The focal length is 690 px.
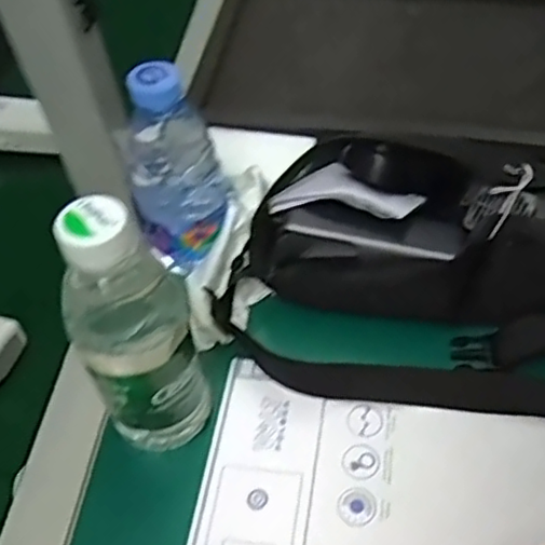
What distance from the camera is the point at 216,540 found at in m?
0.41

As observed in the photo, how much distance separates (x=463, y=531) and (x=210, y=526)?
0.15m

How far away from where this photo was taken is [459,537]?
395 millimetres

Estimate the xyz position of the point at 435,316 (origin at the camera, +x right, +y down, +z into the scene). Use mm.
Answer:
(116, 32, 481)

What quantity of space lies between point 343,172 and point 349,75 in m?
0.24

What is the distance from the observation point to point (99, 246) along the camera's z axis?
1.039 feet

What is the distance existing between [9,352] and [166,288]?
0.386 ft

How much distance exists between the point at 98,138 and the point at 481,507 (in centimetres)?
33.4

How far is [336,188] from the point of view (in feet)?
1.56

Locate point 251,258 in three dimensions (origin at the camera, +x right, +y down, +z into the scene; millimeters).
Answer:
(-14, -10, 508)

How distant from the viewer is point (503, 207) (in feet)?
1.52

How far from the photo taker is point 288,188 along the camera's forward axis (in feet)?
1.62

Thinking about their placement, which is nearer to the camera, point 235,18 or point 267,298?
point 267,298

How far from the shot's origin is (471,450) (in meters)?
0.42

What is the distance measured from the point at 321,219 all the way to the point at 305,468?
0.552ft

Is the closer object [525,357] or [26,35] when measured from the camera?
[26,35]

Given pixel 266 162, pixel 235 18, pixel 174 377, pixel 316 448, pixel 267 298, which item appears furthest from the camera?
pixel 235 18

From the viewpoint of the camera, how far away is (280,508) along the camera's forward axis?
1.355ft

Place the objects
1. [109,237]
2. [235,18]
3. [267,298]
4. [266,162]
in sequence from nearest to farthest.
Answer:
[109,237] < [267,298] < [266,162] < [235,18]

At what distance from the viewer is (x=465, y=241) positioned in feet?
1.49

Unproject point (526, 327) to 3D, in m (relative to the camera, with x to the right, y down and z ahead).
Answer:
(0.175, 0.038, 0.460)

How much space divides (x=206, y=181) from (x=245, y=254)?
0.203 feet

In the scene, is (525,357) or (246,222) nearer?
(525,357)
